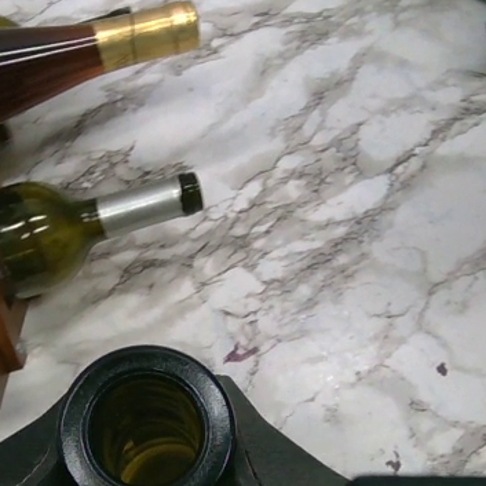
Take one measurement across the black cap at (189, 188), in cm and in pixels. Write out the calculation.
True span ≈ 2.7 cm
Endpoints: (186, 172), (194, 213)
Span in pixels = √((194 - 186)² + (213 - 172)²) = 42 px
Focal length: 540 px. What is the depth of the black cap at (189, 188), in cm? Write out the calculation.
Depth = focal length · true span / span in pixels = 540 · 2.7 / 42 = 34.7 cm
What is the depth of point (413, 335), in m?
0.402
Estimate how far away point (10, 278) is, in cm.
34.1
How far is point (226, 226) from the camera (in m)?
0.444
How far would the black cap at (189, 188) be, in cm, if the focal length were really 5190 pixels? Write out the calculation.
Depth = focal length · true span / span in pixels = 5190 · 2.7 / 42 = 333.6 cm
